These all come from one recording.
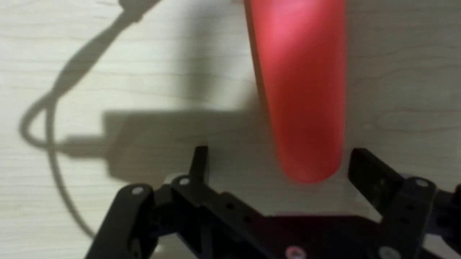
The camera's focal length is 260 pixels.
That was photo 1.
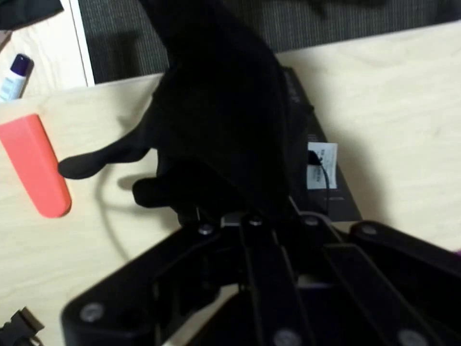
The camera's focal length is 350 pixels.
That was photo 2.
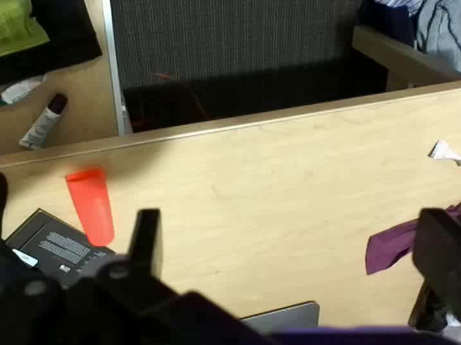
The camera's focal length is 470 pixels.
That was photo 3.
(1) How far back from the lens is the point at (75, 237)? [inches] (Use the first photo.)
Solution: Approx. 7.2 in
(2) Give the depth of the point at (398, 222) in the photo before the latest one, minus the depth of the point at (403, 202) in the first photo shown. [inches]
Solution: 11.8 in
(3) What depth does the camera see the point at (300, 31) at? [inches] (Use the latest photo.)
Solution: Approx. 55.2 in
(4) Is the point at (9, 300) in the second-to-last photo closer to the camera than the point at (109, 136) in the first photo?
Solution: No
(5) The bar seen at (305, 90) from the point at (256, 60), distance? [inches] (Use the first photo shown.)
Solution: Approx. 1.4 in
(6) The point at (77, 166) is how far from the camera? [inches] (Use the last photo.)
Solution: Approx. 21.2 in
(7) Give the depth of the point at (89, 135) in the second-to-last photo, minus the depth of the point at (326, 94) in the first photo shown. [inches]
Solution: 8.8 in
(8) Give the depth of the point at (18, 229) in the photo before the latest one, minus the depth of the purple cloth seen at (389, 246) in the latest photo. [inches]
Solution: -16.3 in
